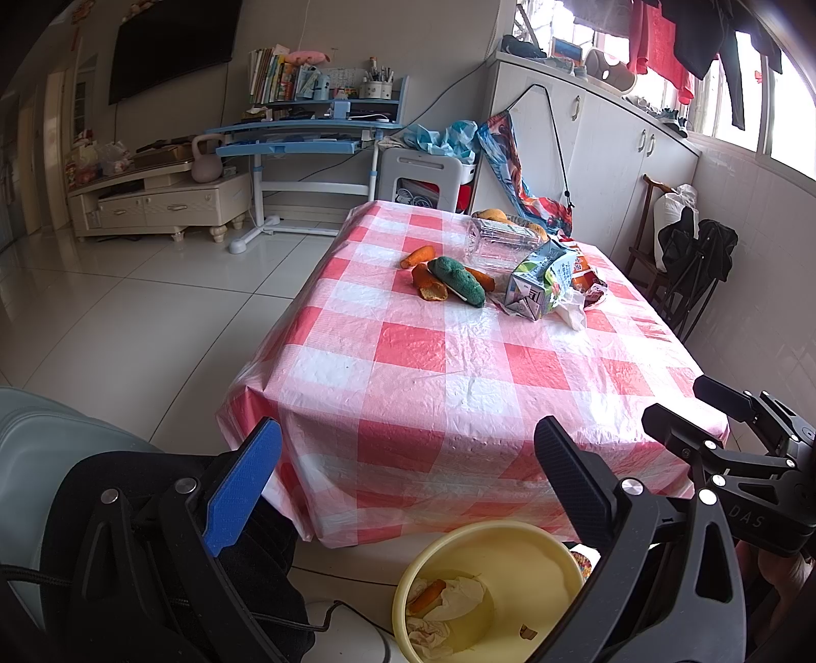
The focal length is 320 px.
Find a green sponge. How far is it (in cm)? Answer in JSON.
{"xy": [449, 270], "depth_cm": 30.3}
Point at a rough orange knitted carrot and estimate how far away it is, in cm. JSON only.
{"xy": [409, 261], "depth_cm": 35.8}
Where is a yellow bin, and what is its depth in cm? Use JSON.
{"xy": [531, 579], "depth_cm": 30.2}
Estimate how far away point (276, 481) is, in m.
0.224
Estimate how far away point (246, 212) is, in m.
1.412
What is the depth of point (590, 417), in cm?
21.1
